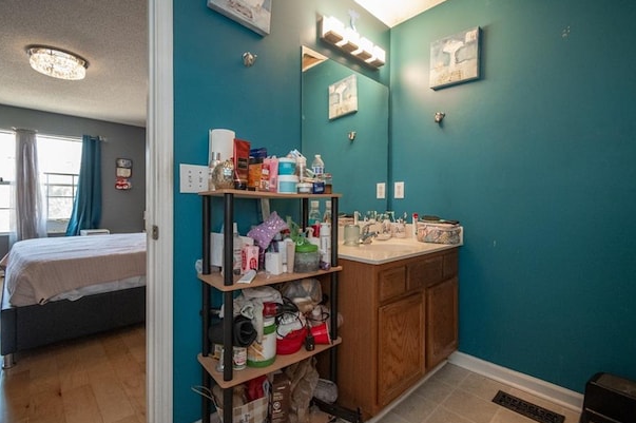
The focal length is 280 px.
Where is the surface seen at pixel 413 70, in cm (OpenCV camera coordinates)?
(74, -110, 219)

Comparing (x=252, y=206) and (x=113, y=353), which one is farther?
(x=113, y=353)

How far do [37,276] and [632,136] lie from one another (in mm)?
3701

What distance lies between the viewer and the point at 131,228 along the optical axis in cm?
536

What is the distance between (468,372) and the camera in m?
1.88

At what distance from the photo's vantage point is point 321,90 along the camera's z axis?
181 cm

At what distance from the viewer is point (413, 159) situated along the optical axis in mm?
2202

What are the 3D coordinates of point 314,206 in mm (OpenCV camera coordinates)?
(-21, -35, 1794)

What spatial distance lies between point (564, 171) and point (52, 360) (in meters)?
3.55

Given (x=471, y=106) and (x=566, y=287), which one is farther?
(x=471, y=106)

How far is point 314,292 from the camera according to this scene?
1.43 meters

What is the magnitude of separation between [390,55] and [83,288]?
3081 mm

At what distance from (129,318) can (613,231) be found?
11.1 feet

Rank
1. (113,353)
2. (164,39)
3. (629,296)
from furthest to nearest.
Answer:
(113,353) → (629,296) → (164,39)

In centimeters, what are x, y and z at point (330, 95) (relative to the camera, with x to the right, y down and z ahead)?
(8, -78, 189)

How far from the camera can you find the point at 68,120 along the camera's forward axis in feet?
15.3

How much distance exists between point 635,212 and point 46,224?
680 cm

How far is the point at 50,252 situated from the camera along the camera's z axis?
234 centimetres

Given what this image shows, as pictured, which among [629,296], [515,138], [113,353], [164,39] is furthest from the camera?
[113,353]

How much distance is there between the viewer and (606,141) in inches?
57.5

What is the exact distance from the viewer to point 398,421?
4.73ft

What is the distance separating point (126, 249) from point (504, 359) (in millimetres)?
3077

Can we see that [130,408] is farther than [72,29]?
No
